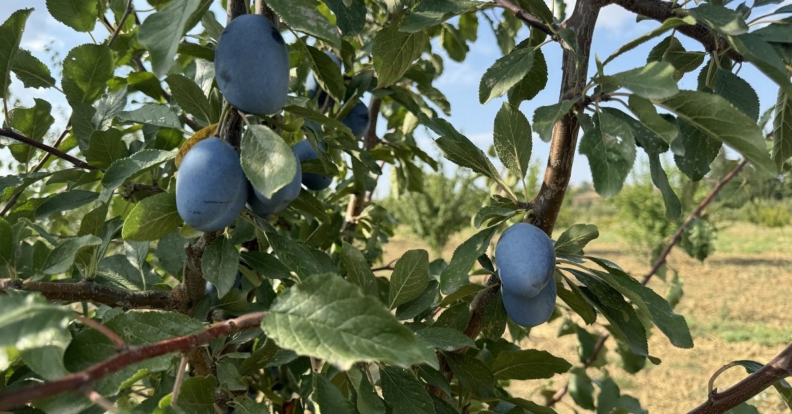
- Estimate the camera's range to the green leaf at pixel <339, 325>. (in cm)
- around 29.3cm
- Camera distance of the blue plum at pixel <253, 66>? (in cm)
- around 36.3cm
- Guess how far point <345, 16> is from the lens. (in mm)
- around 412mm
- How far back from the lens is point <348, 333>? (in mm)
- around 291mm
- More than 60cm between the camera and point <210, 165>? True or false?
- false
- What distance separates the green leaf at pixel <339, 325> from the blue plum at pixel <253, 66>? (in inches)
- around 5.6in
